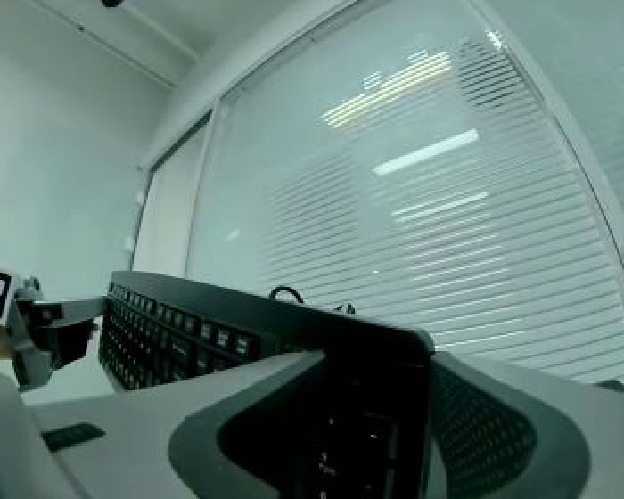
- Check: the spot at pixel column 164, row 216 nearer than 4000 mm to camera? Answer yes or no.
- Yes
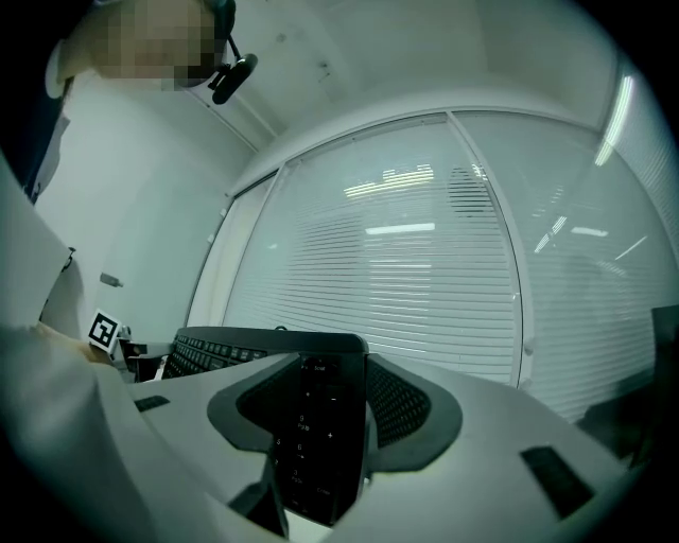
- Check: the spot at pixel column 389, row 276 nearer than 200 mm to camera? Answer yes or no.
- No
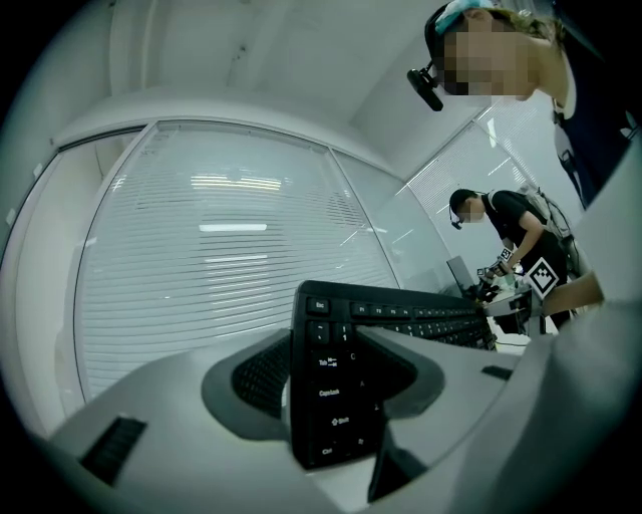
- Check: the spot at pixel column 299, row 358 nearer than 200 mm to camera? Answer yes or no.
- Yes
